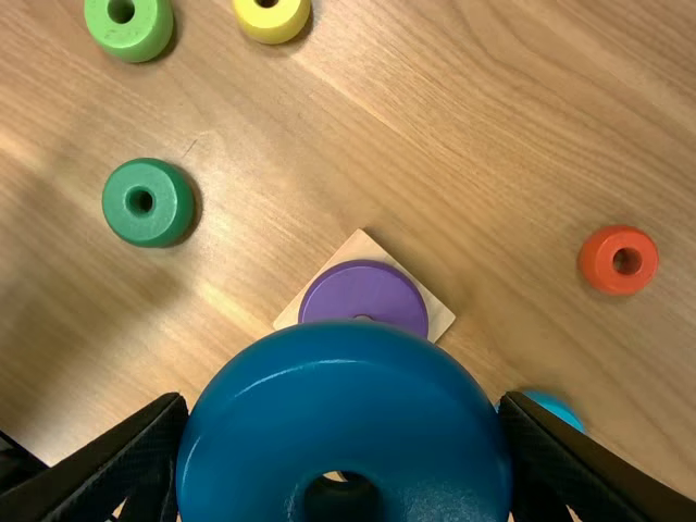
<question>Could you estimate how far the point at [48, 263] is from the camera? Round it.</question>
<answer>12 inches</answer>
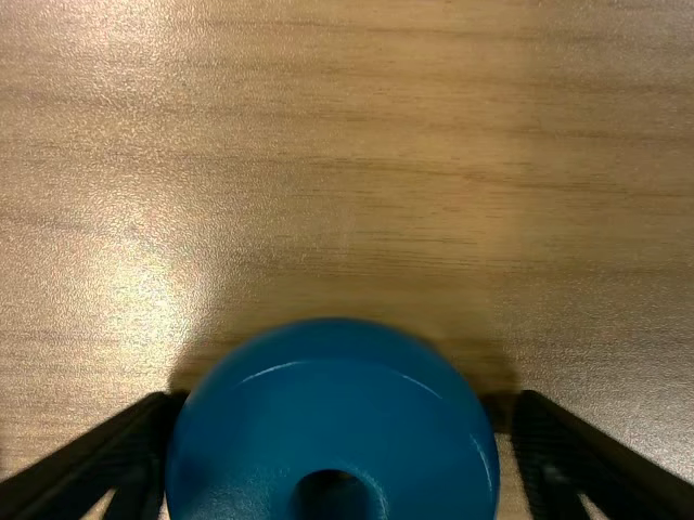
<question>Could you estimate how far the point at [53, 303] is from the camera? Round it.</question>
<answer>4 inches</answer>
